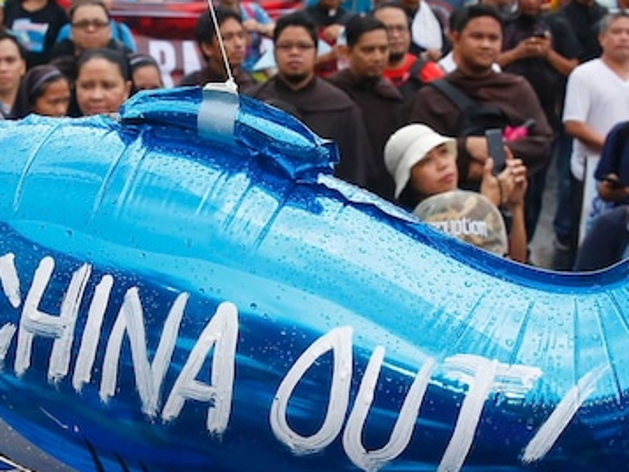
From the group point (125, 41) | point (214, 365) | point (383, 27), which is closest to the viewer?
point (214, 365)

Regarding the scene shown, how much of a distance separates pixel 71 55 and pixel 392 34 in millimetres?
1622

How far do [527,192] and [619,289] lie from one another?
5.00 m

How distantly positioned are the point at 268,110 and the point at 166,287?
22cm

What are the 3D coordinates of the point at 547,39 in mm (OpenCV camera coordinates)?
(1234, -1042, 6960)

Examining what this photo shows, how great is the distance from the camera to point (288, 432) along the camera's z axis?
1168mm

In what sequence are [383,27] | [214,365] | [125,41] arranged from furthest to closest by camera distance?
[125,41] > [383,27] > [214,365]

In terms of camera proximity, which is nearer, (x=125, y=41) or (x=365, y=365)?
(x=365, y=365)

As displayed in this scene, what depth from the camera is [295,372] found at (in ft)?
3.81

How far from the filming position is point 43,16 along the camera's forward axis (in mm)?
7396

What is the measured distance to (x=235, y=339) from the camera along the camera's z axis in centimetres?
116

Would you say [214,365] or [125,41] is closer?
[214,365]

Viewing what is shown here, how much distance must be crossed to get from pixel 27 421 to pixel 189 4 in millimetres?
7347

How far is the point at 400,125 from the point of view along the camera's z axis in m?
5.32

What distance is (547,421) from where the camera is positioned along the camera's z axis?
46.3 inches

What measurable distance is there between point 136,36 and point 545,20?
2.65 m

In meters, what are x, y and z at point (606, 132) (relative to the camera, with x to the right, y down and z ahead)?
(1.26, -0.44, 5.66)

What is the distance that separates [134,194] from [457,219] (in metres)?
2.15

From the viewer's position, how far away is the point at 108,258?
118 cm

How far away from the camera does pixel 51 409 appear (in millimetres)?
1201

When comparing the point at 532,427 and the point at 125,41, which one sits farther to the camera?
the point at 125,41

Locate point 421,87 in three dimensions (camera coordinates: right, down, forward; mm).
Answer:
(449, -622, 5488)

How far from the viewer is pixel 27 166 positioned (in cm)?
123
